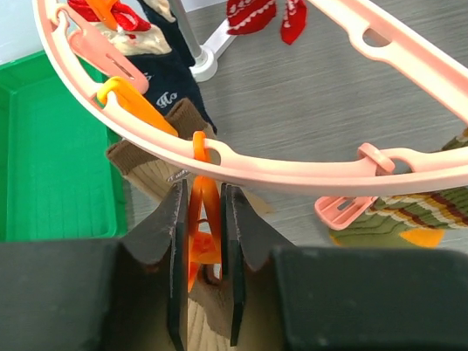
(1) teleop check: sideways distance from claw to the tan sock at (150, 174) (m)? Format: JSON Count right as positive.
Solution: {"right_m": -0.047}
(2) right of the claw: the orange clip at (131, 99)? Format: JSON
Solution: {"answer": false}
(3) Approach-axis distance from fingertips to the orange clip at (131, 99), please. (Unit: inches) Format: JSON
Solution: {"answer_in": 2.0}
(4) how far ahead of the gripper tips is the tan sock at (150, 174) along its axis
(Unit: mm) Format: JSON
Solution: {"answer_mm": 71}
